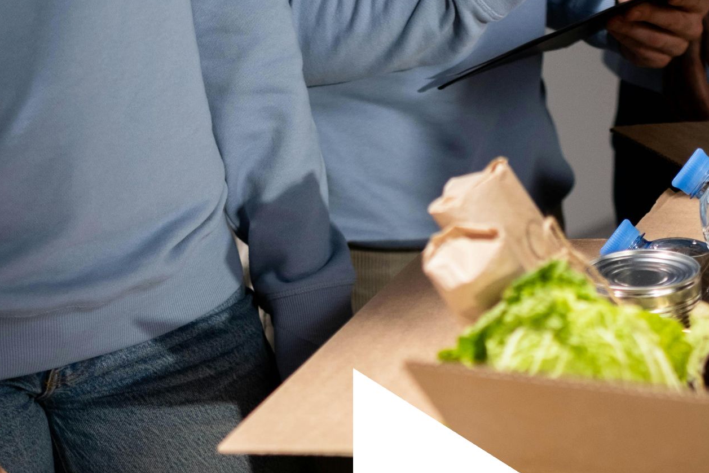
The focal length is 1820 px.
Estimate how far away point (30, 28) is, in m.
1.484
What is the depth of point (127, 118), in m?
1.579
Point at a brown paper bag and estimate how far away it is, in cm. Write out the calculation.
Position in the image: (488, 239)
Opposite edges: (443, 299), (524, 190)
Span in pixels = sqrt((524 - 443)**2 + (299 - 190)**2) = 136 px
True span ~ 8.3 cm
Depth = focal length * true span / span in pixels = 1820 * 8.3 / 136 = 111.1 cm
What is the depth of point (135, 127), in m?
1.590
